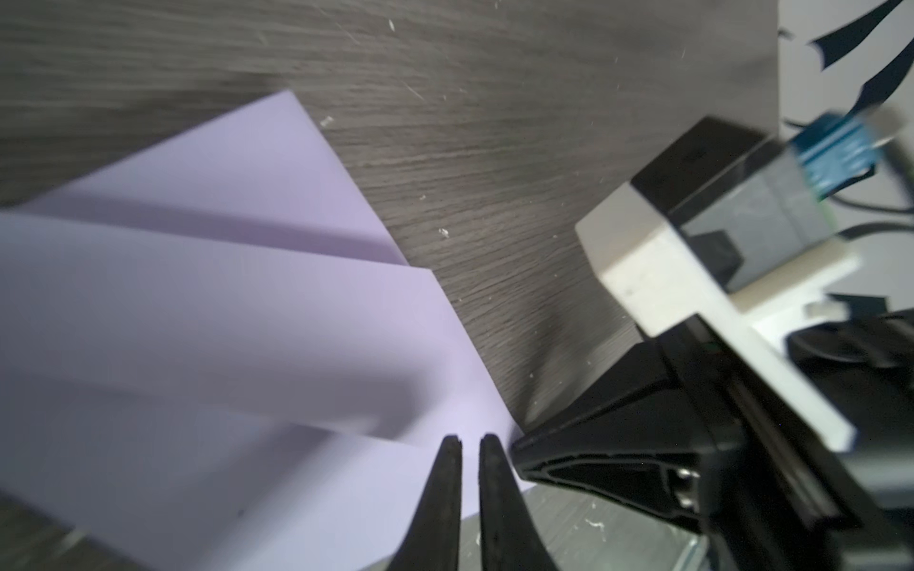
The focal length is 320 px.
Q: Needed: the hand-frame displacement taking the fingertips to the slim lilac-purple paper plane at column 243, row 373.
A: Left by 62 mm / up by 24 mm / forward by 8 mm.
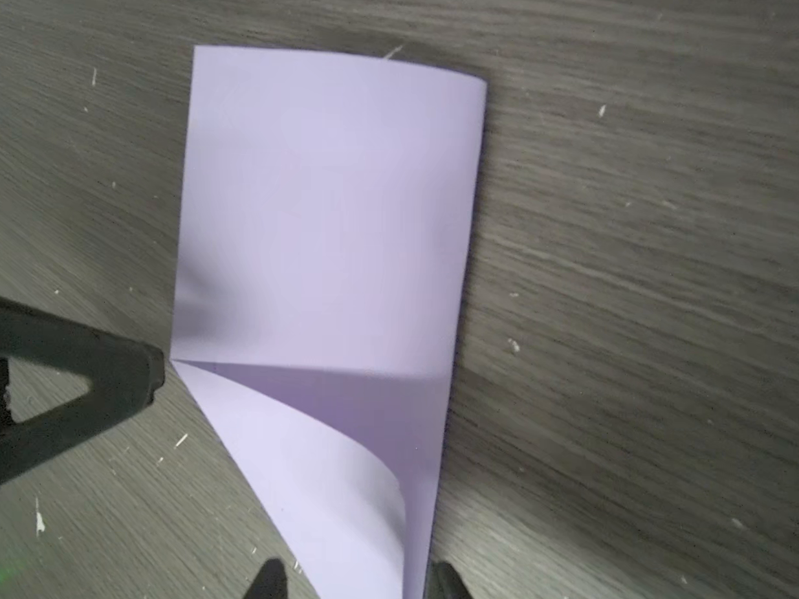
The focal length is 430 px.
Q: Needed: the hand-frame displacement taking the fingertips to the lilac paper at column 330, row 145.
A: Left by 7 mm / up by 75 mm / forward by 97 mm.
